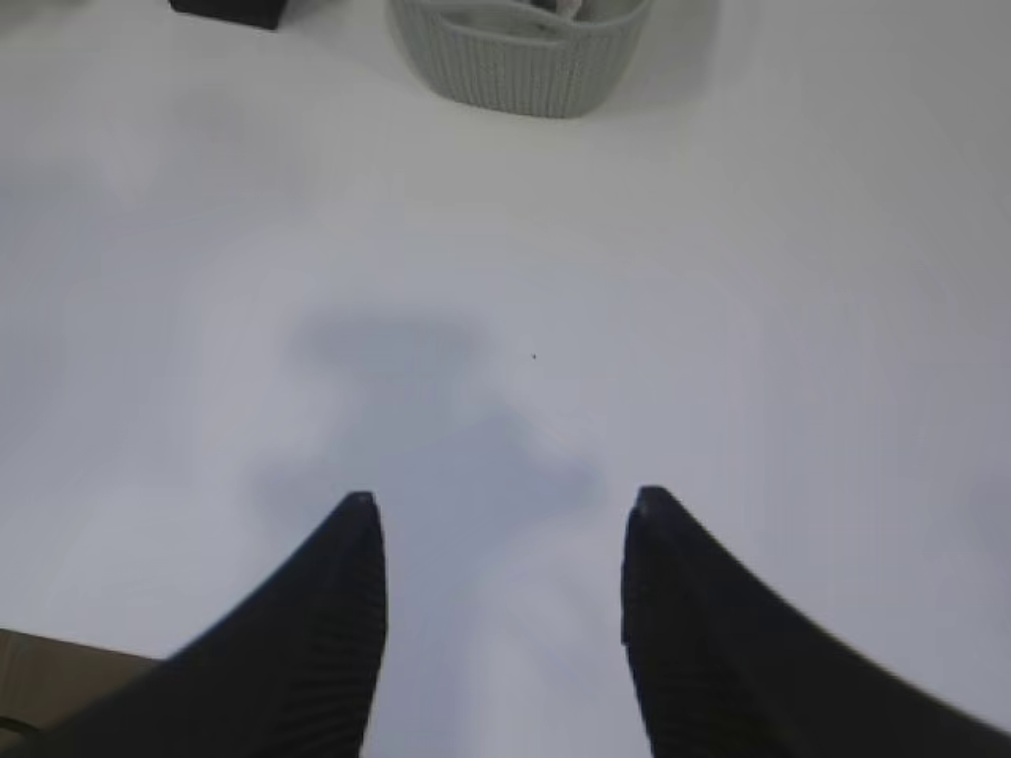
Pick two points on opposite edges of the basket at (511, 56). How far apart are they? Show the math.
Real span ≈ 12.8 cm
Opposite edges: (413, 59), (629, 59)
Span in the image = 629 - 413 = 216 px
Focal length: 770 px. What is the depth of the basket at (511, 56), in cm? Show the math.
Distance from the camera = focal length · real span / span in the image = 770 · 12.8 / 216 = 45.6 cm
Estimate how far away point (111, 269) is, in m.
0.446
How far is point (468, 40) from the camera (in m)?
0.421
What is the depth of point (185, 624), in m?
0.380
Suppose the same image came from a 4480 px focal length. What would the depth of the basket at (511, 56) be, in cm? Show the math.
Distance from the camera = focal length · real span / span in the image = 4480 · 12.8 / 216 = 265.5 cm
